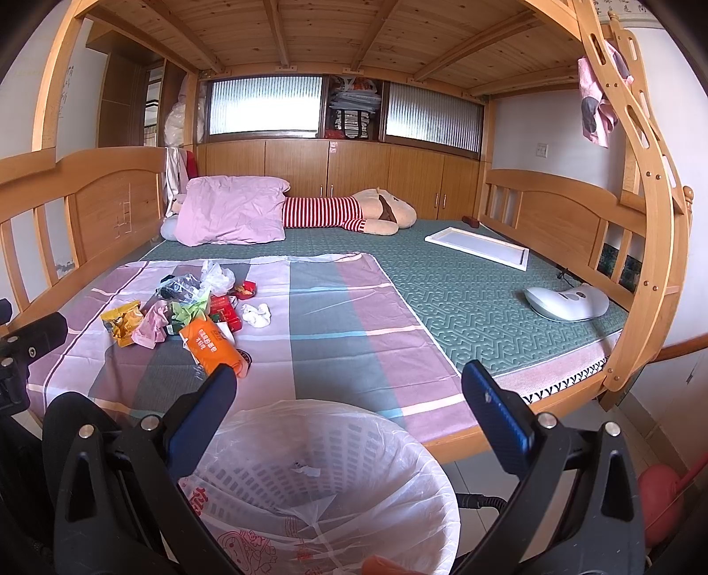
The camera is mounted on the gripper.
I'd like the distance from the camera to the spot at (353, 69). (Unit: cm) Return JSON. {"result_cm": 122.9}
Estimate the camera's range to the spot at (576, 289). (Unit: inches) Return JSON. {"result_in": 28.2}
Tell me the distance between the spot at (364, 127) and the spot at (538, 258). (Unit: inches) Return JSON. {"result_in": 53.0}
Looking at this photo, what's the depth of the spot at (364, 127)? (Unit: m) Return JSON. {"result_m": 1.597}
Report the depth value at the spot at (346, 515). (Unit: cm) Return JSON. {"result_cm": 27.1}
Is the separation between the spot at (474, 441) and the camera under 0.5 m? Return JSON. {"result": true}
